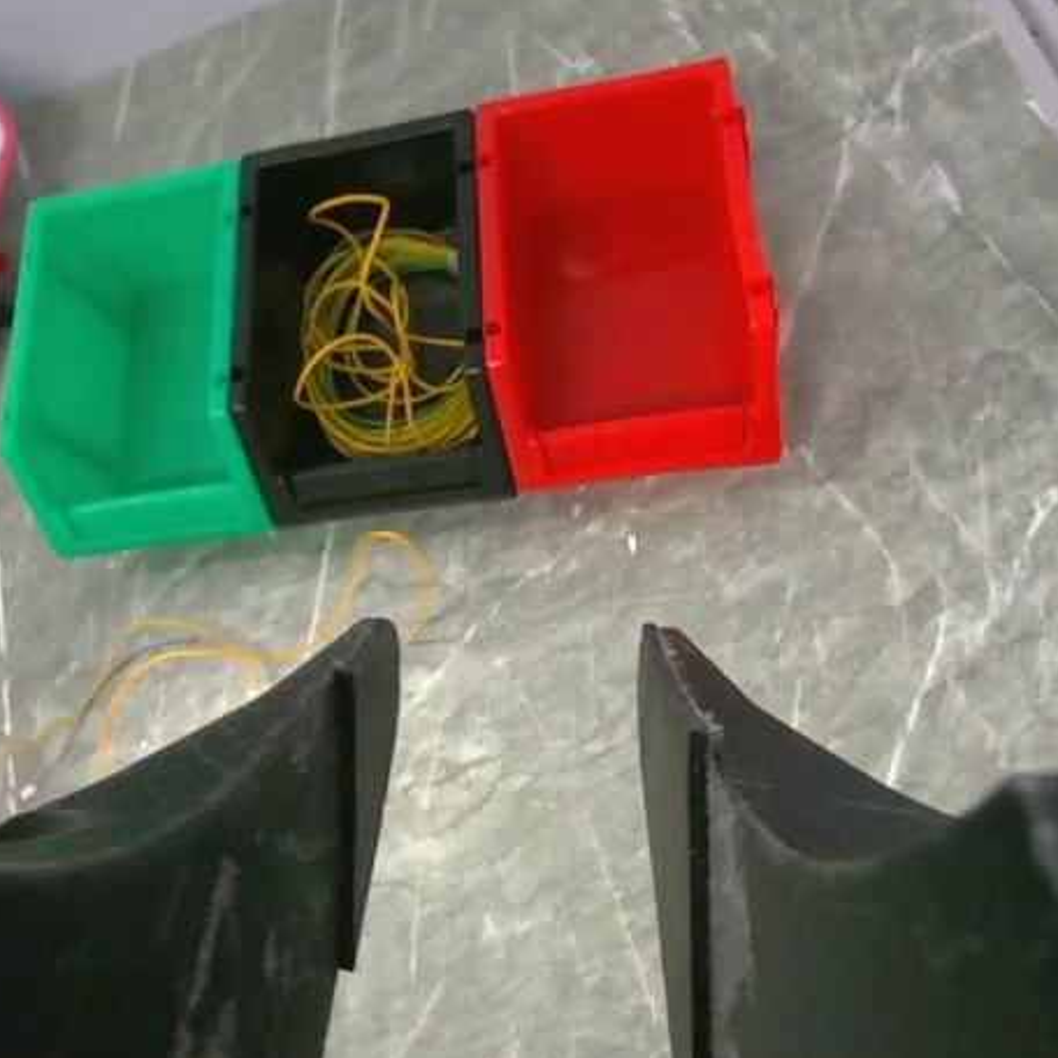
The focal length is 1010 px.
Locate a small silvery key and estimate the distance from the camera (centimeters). No small silvery key in view, so I can't say.
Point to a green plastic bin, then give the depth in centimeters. (135,497), 49 cm
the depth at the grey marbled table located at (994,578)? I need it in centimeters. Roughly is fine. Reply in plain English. It's roughly 43 cm from the lens.
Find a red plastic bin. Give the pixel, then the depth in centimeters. (646,439), 45 cm
